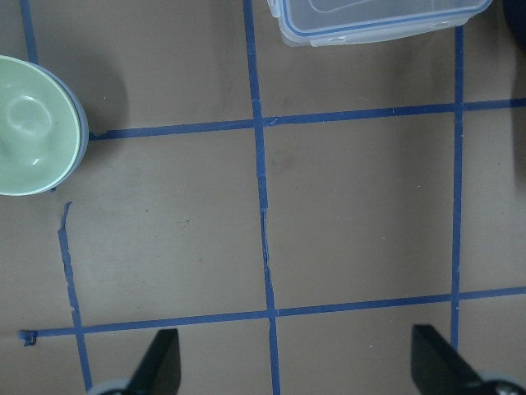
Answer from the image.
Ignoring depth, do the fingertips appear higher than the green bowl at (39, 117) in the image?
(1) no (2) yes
1
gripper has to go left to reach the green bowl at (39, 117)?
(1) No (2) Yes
2
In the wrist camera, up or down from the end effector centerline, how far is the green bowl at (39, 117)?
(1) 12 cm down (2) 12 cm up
2
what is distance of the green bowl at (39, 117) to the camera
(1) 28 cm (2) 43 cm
2
